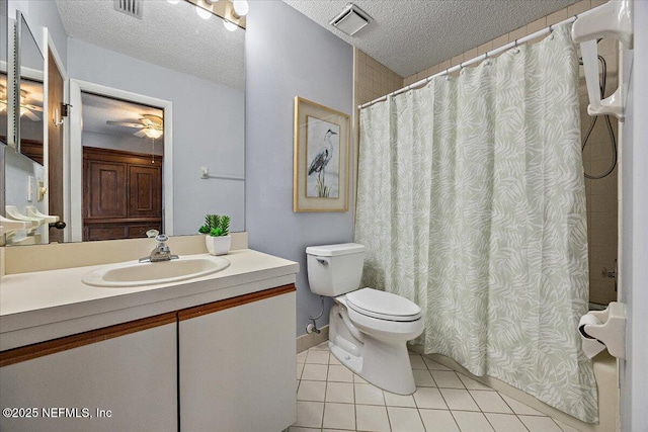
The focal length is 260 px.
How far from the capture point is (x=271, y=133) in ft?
5.51

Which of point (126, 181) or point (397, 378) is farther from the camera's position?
point (397, 378)

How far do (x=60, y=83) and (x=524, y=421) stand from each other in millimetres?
2517

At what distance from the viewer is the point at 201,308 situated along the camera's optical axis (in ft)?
2.90

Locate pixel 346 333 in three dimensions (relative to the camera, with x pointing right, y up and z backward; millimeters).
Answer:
(155, -802, -1803)

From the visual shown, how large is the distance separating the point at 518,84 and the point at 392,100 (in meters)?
0.79

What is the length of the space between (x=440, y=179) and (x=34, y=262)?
1.98 m

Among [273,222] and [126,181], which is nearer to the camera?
[126,181]

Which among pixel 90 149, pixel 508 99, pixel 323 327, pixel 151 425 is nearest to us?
pixel 151 425

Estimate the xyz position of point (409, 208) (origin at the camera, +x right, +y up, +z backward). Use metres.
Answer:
(0.59, 0.05, -1.82)

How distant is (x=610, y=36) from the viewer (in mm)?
366

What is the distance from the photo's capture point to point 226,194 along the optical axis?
1.48 m

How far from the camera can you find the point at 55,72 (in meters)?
1.03

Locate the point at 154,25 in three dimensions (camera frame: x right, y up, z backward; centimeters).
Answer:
(-80, 90, -125)

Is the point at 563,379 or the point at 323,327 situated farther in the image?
the point at 323,327

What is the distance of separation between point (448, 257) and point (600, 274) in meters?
0.89

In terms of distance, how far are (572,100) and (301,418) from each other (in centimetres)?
193

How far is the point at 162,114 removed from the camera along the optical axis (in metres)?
1.26

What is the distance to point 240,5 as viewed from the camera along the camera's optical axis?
1.48 m

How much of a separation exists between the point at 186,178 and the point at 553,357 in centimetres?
197

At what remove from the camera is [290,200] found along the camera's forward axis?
70.2 inches

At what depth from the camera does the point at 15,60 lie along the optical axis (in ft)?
3.03

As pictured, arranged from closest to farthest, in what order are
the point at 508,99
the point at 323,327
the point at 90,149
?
1. the point at 90,149
2. the point at 508,99
3. the point at 323,327
